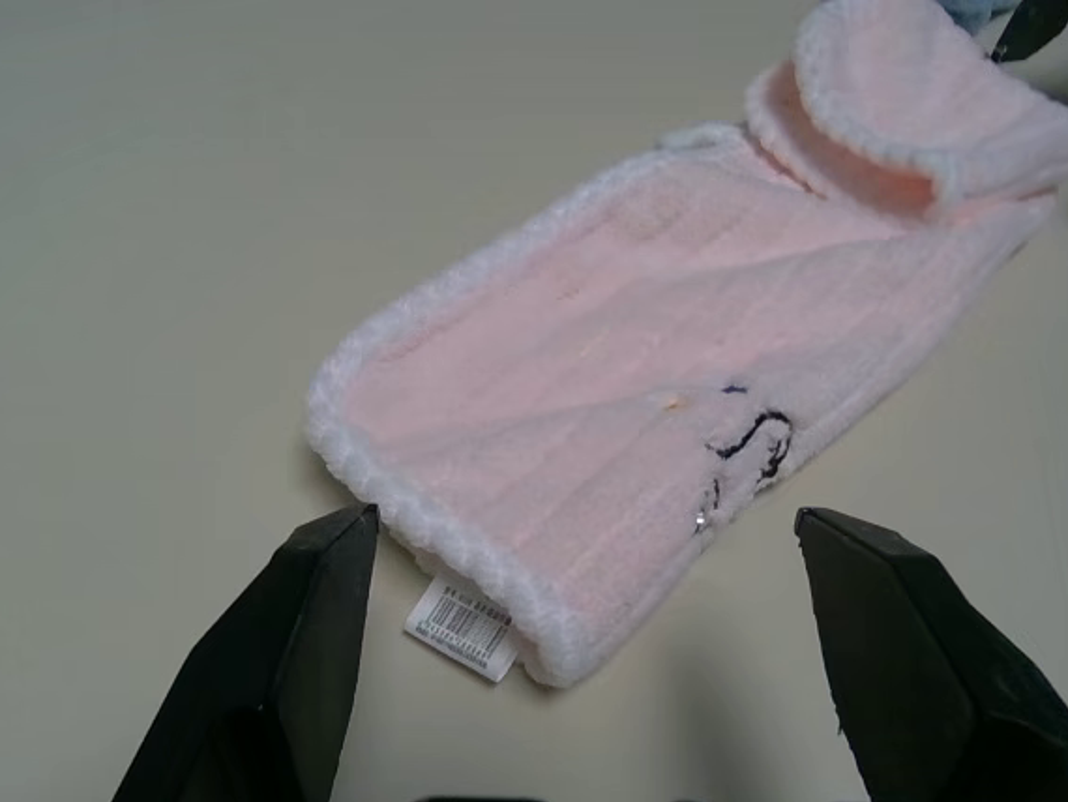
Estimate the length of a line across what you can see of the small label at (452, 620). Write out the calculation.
True span ≈ 2.4 cm
Edges: (419, 600), (513, 657)
Span in pixels = √((513 - 419)² + (657 - 600)²) = 110 px
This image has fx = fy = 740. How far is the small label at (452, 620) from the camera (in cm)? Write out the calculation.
Distance from the camera = focal length × true span / span in pixels = 740 × 2.4 / 110 = 16.1 cm
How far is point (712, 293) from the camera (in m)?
0.213
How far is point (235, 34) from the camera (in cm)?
36.3
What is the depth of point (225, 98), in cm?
31.6
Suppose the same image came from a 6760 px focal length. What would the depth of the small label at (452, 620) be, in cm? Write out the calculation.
Distance from the camera = focal length × true span / span in pixels = 6760 × 2.4 / 110 = 147.5 cm
